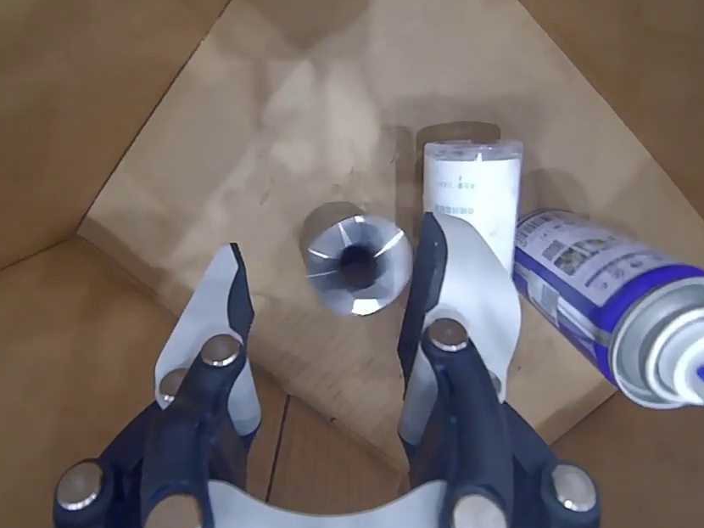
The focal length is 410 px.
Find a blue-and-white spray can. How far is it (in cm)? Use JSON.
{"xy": [606, 281], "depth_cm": 14.1}
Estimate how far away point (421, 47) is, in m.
0.181
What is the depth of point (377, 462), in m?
0.237
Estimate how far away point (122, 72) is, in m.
0.140
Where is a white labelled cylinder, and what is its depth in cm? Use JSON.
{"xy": [474, 178], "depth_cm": 16.3}
